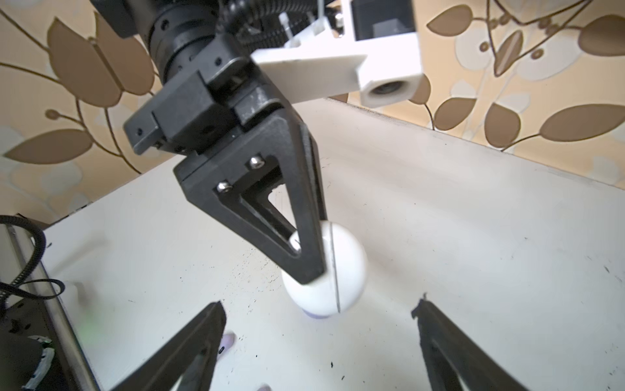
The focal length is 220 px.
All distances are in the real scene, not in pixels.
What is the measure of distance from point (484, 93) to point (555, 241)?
31.6 cm

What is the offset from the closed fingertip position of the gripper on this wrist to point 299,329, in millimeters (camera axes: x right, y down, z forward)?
(-24, 115, 182)

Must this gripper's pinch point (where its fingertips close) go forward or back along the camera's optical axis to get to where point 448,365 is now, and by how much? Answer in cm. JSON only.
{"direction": "back", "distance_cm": 2.1}

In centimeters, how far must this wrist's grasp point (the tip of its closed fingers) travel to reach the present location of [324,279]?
2.4

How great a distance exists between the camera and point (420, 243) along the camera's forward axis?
352 mm

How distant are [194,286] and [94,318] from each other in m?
0.124

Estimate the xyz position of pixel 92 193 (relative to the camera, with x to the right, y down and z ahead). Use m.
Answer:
(-0.500, 0.008, 0.480)

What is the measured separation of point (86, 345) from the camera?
0.271 meters

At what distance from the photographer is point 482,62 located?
46.8cm

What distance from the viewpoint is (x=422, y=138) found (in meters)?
0.549

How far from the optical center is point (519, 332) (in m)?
0.269

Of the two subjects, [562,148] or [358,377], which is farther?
[562,148]

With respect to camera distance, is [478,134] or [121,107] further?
[478,134]

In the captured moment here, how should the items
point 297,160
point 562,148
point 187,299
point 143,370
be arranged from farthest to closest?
point 562,148 > point 187,299 > point 297,160 > point 143,370

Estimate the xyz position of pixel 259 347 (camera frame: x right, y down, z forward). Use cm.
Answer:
(-7.3, 17.8, 26.5)

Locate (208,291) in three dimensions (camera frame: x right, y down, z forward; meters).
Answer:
(-0.159, 0.135, 0.311)

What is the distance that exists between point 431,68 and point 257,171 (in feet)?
1.886

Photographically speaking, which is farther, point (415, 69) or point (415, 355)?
point (415, 355)

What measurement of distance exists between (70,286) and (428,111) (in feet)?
2.555

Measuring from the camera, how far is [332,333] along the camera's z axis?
0.894ft

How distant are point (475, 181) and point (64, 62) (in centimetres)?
79.0

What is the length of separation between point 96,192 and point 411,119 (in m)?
0.790

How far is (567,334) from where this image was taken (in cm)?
26.6

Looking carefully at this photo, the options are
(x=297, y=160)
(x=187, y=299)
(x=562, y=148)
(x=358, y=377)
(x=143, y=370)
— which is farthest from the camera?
(x=562, y=148)

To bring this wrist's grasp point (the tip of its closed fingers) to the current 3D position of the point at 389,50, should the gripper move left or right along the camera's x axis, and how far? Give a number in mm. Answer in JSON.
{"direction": "right", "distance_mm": 35}

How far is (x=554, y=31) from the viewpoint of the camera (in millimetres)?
388

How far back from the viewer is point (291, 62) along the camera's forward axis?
0.112 metres
